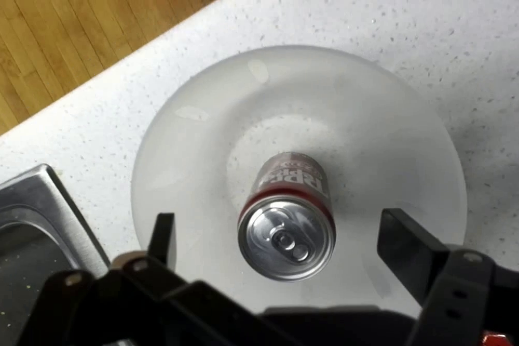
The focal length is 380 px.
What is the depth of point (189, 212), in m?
0.316
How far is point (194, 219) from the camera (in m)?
0.322
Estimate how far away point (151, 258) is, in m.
0.120
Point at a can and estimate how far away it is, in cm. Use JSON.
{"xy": [287, 231], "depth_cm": 19.6}
